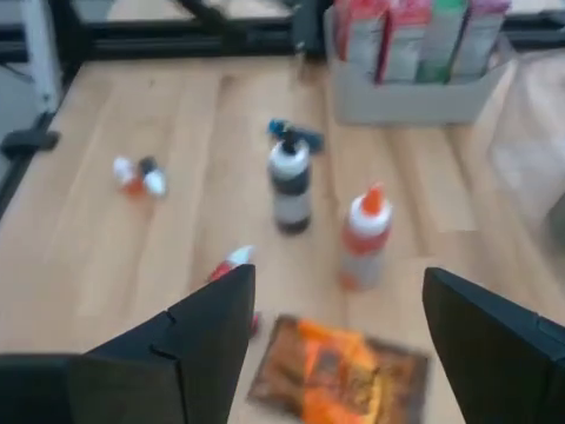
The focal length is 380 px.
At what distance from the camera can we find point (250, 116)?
47.2cm

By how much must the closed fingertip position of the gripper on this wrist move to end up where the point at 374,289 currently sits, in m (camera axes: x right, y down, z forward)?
(0.062, 0.048, 0.220)

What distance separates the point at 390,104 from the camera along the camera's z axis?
42.3 centimetres

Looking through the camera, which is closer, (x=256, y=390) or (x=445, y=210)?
(x=256, y=390)

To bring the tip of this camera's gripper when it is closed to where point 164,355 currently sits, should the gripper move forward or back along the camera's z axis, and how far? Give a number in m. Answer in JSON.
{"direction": "back", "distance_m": 0.048}

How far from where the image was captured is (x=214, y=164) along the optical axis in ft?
1.398

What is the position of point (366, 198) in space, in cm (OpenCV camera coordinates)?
(5.7, -0.9, 25.3)

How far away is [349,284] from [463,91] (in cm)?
25.5

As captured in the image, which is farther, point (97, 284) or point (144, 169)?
point (144, 169)

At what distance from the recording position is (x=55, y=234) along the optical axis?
0.381 meters

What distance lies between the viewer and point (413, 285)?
0.328 metres

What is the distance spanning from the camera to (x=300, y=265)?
34.6 centimetres

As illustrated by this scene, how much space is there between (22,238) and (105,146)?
13.0cm

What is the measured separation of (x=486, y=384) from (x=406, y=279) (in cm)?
27.0

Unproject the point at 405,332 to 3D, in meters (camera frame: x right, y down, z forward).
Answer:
(0.100, 0.098, 0.304)

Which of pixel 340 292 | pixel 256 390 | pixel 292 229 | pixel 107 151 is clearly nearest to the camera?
pixel 256 390

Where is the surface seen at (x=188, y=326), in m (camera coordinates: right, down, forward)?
(-0.017, 0.021, 0.070)

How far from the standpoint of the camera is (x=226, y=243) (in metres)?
0.364

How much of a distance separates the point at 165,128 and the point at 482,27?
37.1cm

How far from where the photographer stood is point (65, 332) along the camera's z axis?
0.322 meters

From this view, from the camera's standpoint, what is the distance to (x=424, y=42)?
399 millimetres

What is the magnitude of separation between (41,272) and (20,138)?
0.614ft

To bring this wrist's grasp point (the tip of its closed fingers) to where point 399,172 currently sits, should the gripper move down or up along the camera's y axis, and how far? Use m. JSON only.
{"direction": "up", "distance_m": 0.062}

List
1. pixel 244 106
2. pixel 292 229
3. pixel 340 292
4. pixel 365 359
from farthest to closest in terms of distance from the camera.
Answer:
pixel 244 106, pixel 292 229, pixel 340 292, pixel 365 359

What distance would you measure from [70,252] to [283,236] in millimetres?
198

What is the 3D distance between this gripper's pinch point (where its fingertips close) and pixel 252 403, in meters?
0.215

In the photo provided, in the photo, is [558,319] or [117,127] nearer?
[558,319]
